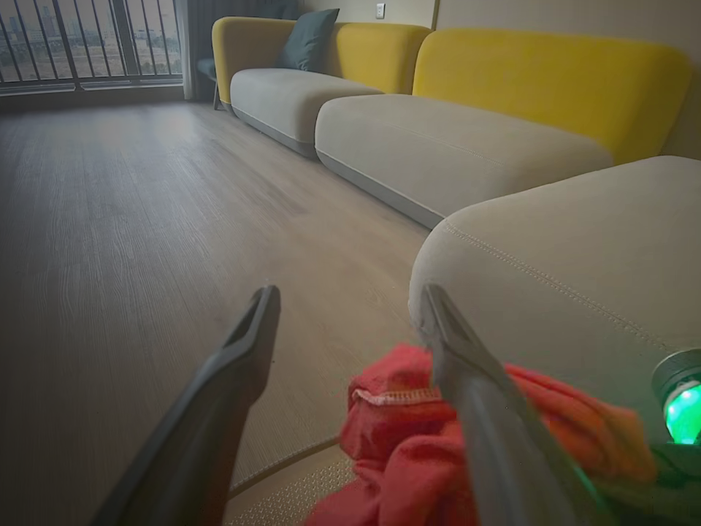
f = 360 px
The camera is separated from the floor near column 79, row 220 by 1262 mm.
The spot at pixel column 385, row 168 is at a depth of 1332 mm.
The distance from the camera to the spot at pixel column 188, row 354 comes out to 786 mm.
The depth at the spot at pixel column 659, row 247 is 505 mm.
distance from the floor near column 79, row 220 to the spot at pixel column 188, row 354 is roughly 849 mm
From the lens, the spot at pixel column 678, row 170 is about 862 mm away.
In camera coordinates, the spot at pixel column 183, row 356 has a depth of 783 mm.
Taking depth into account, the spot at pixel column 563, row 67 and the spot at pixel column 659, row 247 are 1050 mm apart.
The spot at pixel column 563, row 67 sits 1235 mm from the camera.
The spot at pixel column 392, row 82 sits 1902 mm from the camera.
